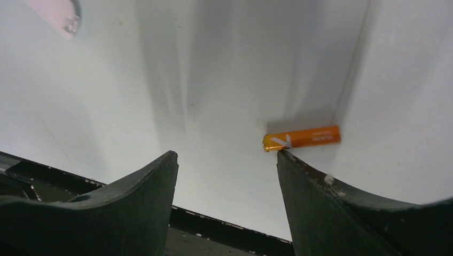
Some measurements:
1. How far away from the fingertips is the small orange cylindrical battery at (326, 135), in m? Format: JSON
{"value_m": 0.061}
